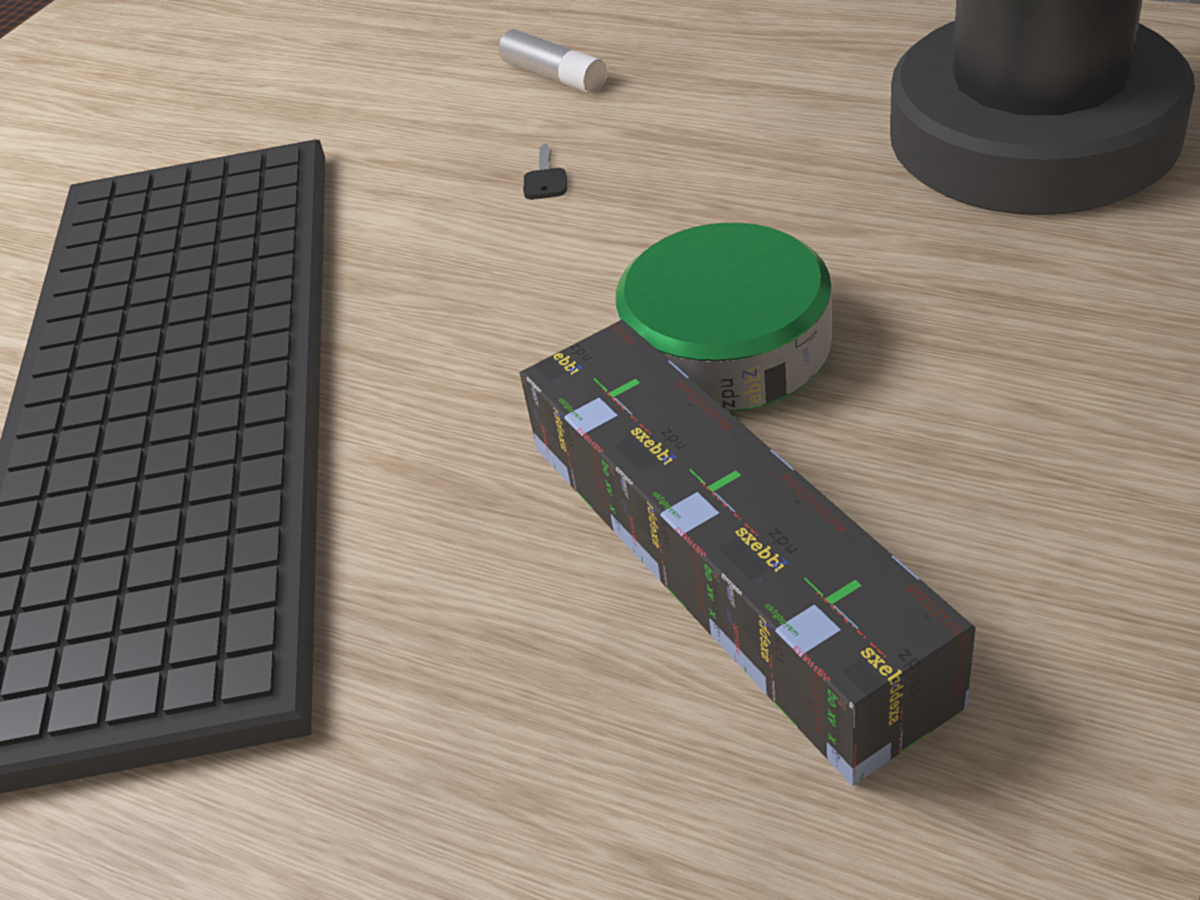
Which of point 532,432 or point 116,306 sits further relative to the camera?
point 116,306

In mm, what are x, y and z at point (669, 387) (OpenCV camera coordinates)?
(25, -22, 476)

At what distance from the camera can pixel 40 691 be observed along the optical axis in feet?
1.473

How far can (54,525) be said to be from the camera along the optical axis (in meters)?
0.502

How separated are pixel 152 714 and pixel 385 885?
99 mm

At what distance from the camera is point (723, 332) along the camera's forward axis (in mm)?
504

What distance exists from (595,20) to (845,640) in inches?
19.23

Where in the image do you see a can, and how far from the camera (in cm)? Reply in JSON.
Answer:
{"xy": [733, 309], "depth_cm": 51.3}

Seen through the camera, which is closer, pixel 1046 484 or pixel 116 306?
pixel 1046 484

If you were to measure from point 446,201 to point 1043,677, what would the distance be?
0.371m

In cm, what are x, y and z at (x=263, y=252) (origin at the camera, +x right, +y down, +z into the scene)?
(-15.4, -9.0, 61.3)

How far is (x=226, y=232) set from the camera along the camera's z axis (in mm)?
629

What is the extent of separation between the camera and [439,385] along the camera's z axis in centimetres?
55.8

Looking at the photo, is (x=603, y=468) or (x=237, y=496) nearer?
(x=603, y=468)

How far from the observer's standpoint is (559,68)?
27.84 inches

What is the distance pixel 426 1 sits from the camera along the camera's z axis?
0.812 meters

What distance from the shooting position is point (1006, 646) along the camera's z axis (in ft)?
1.414

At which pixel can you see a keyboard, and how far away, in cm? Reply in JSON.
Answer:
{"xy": [165, 472], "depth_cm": 51.7}

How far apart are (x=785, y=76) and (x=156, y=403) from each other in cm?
36.1
